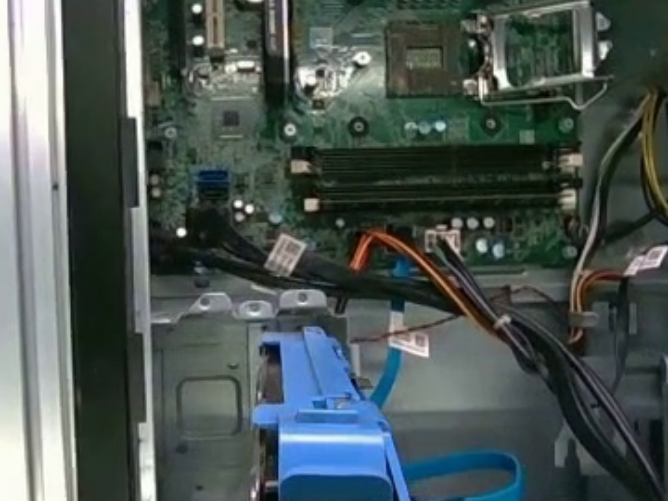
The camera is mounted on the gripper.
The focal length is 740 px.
> What depth does the camera see the point at [663, 232] at? Roughly is fine.
443 millimeters
> What's the depth to the point at [192, 28]? Roughly is fine.
410 millimeters
> Depth reading at the point at [195, 82]? Roughly is fine.
412 millimeters
> Compute the depth of the point at [28, 182] in camera coordinates. Roughly is fine.
419 millimeters
> Not the pixel distance, the real one: how far is the point at [475, 264] from the point at [28, 182]? Roughly is fine.
262 millimeters
